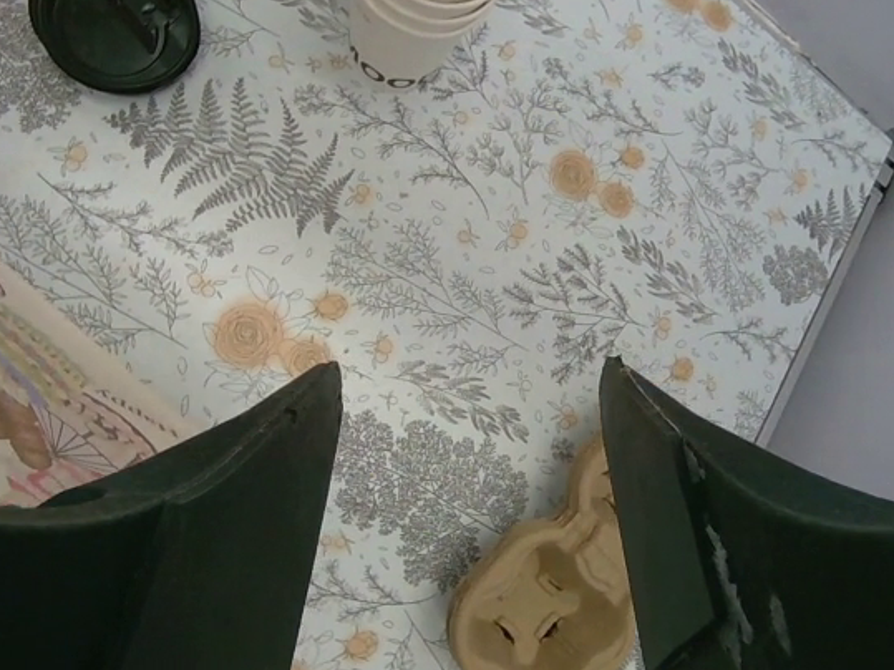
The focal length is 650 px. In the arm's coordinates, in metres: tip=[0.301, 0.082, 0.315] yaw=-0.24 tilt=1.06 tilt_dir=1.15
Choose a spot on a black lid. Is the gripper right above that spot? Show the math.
Black lid: at (113, 12)
Where the gripper would land: (341, 393)
Offset right in the image ≈ -0.152 m
Offset up in the image ≈ 0.234 m
Image right, in the arm's axes = (cos(yaw), sin(yaw)) = (cos(-0.24), sin(-0.24)) = (0.971, -0.238)
Image up, in the arm's axes = (-sin(yaw), cos(yaw)) = (0.238, 0.971)
Move = offset right × image right + offset up × image up = -0.152 × (0.971, -0.238) + 0.234 × (0.238, 0.971) = (-0.092, 0.263) m
Target = tip + move = (0.301, 0.082) + (-0.092, 0.263) = (0.209, 0.345) m
Distance to move = √((-0.092)² + 0.263²) = 0.279 m
Lined up (within 0.02 m)? 0.279 ≥ 0.02, so no
